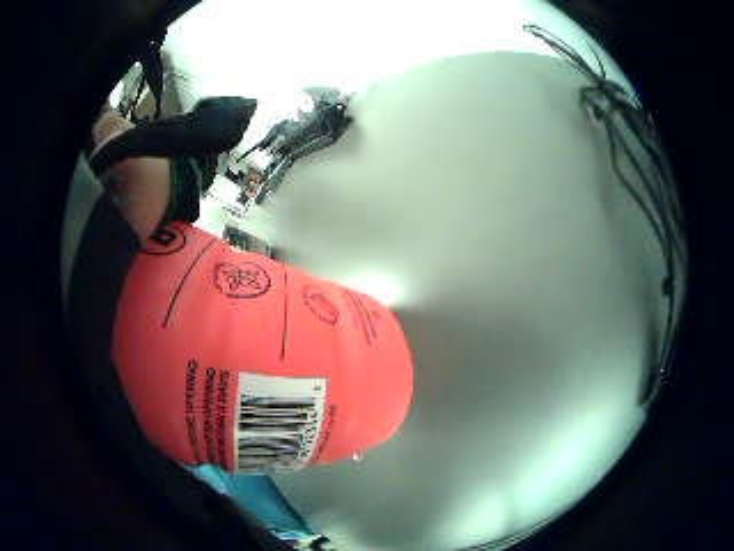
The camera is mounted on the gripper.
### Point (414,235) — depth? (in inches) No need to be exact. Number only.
4

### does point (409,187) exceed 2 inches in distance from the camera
yep

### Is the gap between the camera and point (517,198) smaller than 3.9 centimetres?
nope

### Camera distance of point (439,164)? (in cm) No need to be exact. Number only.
10

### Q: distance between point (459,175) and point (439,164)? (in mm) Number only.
20

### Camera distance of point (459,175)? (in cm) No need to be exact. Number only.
9

